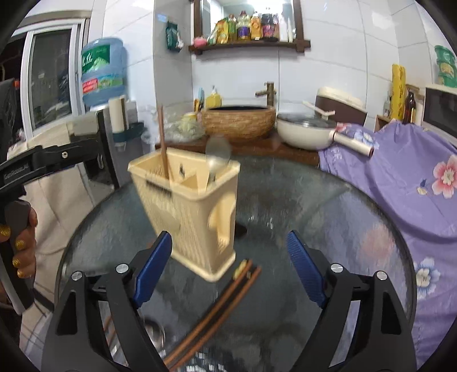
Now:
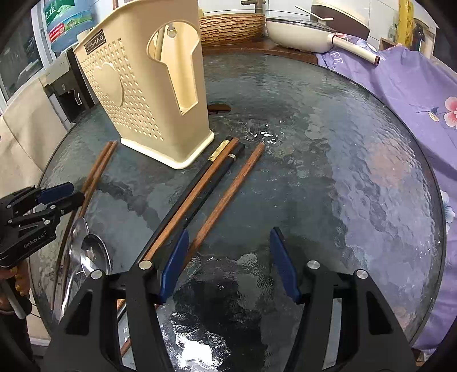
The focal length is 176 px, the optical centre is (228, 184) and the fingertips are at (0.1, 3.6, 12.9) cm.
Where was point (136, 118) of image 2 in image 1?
[186, 245]
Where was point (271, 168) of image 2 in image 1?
[274, 271]
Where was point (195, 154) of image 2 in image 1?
[223, 270]
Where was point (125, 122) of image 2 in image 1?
[174, 242]
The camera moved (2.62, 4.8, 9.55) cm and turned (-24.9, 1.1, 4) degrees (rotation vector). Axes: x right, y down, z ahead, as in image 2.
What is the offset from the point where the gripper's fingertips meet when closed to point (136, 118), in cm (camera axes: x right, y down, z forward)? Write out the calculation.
In image 1: (186, 245)
Lens distortion: too large to triangulate
Estimated depth ≈ 14.2 cm
Right of the camera ≈ -8.7 cm
Down from the camera ≈ -6.3 cm
Offset = (right, down, depth) − fingertips = (-8.7, -6.3, 14.2) − (0.1, 3.6, 12.9) = (-8.8, -9.9, 1.3) cm
Between the fingers? no
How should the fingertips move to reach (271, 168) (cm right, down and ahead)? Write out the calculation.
In image 1: (274, 271)
Lens distortion: too large to triangulate
Estimated depth ≈ 16.9 cm
Right of the camera = (x − centre x) × depth ÷ focal length = (271 − 228) × 16.9 ÷ 176 = 4.1 cm
Down from the camera = (y − centre y) × depth ÷ focal length = (168 − 184) × 16.9 ÷ 176 = -1.5 cm
Offset = (right, down, depth) − fingertips = (4.1, -1.5, 16.9) − (0.1, 3.6, 12.9) = (4.0, -5.1, 4.0) cm
Between the fingers? no
